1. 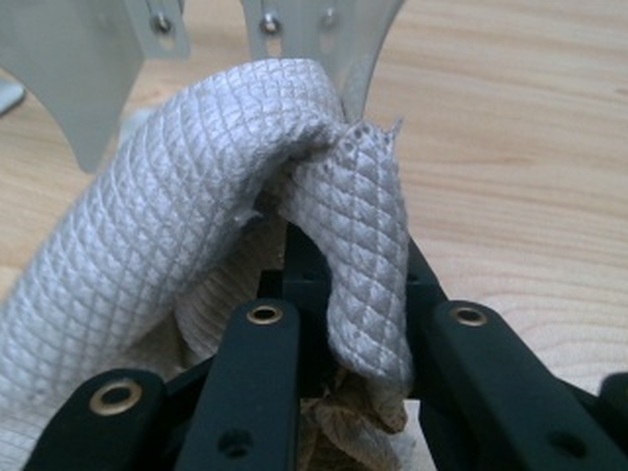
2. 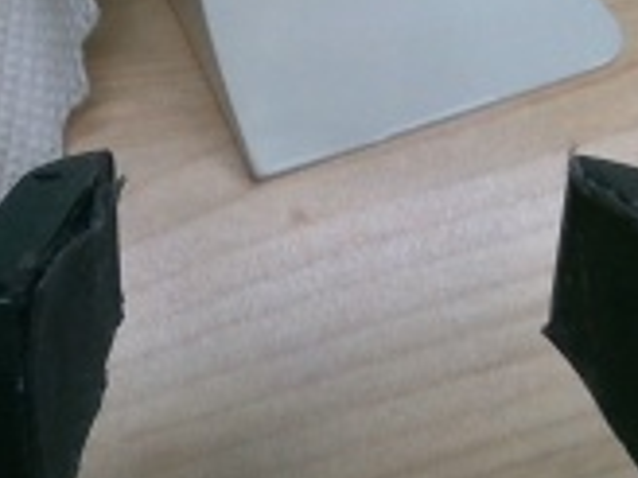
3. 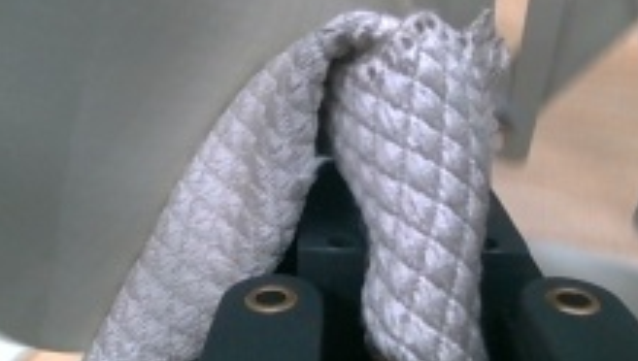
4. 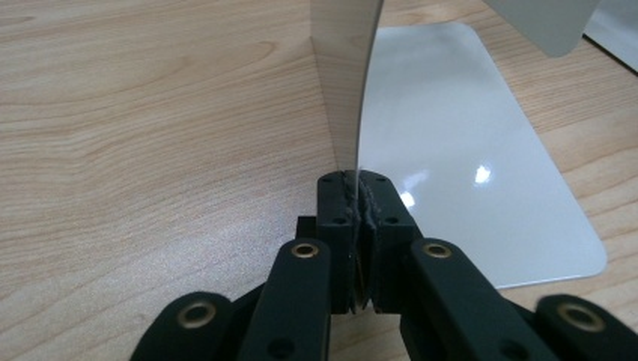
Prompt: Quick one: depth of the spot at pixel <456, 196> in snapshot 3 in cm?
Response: Depth: 8.0 cm.

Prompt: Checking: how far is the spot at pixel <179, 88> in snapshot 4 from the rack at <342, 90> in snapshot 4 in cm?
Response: I'd say 8.8 cm.

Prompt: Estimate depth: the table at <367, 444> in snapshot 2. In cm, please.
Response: Somewhere near 13.4 cm.

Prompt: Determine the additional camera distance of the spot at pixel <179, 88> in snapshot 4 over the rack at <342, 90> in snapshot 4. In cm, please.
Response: 5.2 cm farther.

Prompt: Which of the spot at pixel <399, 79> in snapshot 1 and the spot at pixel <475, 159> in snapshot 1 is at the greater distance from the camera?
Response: The spot at pixel <399, 79> in snapshot 1 is further.

